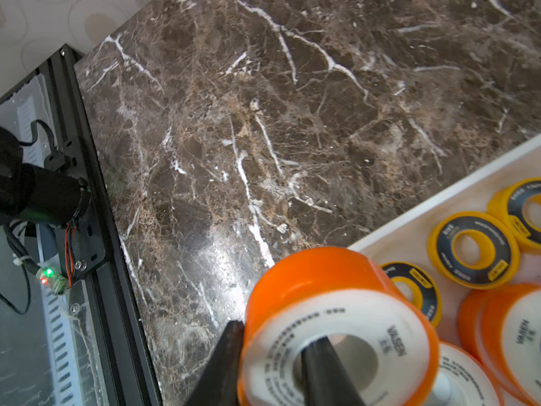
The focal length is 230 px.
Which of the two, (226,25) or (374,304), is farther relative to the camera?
(226,25)

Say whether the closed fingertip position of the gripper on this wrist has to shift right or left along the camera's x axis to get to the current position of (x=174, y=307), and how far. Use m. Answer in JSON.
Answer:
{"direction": "left", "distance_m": 0.109}

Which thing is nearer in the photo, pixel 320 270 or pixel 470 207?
pixel 320 270

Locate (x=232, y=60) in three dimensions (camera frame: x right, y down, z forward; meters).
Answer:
(-0.053, -0.184, 0.314)

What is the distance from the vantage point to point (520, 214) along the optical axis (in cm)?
17.3

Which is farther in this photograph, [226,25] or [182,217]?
[226,25]

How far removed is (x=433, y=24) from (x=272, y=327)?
0.334m

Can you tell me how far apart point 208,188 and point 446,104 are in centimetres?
26.8

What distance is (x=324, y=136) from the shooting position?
0.253 meters

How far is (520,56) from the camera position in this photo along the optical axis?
21.7cm

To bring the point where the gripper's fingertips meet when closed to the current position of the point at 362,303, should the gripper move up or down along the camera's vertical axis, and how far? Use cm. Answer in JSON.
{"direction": "up", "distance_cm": 2.0}

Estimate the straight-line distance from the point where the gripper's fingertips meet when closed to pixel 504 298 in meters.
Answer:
0.161

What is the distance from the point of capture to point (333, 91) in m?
0.261

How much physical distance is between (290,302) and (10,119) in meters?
0.614

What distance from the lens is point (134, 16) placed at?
1.303 ft

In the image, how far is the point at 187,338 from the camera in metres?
0.244

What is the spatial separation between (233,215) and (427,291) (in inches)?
7.59

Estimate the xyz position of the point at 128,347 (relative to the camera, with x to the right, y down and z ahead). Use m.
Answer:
(-0.160, 0.152, 0.258)

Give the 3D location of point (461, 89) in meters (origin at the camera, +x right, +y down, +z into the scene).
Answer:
(0.192, -0.107, 0.225)

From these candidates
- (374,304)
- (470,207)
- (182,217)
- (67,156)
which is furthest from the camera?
(67,156)

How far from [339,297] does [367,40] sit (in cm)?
29.7

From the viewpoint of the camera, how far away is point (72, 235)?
0.993 feet

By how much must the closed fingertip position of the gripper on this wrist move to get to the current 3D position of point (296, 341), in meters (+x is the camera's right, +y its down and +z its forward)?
(0.007, -0.006, -0.018)

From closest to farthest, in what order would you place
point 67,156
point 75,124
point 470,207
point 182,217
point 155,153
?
point 470,207 → point 182,217 → point 155,153 → point 67,156 → point 75,124

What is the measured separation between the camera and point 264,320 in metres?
0.075

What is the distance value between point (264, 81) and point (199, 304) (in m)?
0.261

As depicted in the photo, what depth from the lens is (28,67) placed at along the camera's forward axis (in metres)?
0.432
